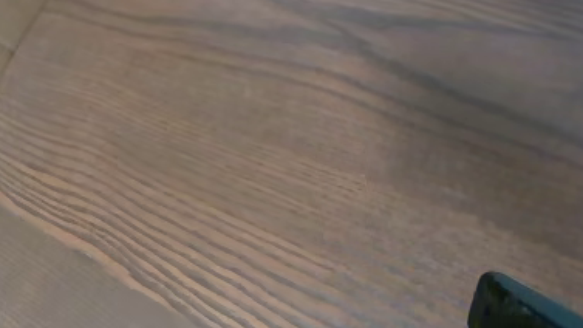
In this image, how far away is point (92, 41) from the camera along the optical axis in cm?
47.9

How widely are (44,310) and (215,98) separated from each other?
0.739 ft

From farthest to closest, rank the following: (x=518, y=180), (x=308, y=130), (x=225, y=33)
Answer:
(x=225, y=33) > (x=308, y=130) > (x=518, y=180)

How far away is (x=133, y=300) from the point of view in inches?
15.01

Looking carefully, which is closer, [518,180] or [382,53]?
[518,180]

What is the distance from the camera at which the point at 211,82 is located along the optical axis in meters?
0.431

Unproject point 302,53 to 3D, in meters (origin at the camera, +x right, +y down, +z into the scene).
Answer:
(0.008, -0.093, 0.420)

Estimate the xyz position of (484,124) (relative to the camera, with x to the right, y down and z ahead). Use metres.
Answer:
(0.132, -0.028, 0.370)

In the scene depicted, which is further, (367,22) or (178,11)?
(178,11)

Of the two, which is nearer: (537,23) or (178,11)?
(537,23)

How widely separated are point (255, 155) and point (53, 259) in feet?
0.635

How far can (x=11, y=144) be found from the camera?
18.07 inches

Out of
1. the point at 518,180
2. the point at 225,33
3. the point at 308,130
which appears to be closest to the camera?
the point at 518,180

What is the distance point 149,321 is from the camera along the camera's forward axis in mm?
374

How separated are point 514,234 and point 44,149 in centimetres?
39.1

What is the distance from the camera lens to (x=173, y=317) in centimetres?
37.1

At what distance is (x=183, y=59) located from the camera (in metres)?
0.446

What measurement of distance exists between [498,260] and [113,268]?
0.277 m

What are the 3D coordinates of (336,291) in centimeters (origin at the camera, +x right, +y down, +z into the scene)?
(2.8, 8.6, 35.4)

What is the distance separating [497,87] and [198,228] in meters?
0.242

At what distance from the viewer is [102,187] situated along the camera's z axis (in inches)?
16.51

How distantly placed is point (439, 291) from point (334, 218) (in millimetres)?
81

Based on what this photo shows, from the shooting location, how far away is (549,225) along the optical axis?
13.44 inches
